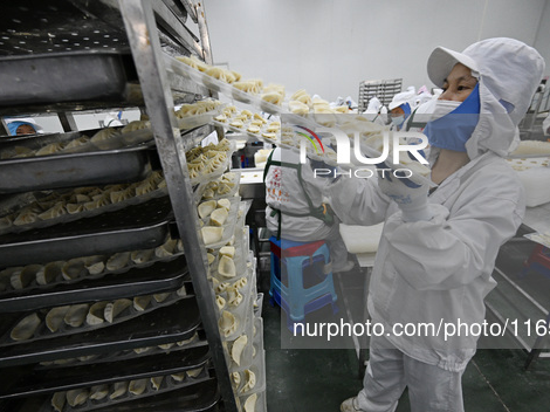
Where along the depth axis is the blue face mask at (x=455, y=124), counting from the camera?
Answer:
~84.1 cm
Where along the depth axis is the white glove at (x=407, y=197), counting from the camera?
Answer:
~73.5 cm
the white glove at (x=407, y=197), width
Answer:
~8.2 cm
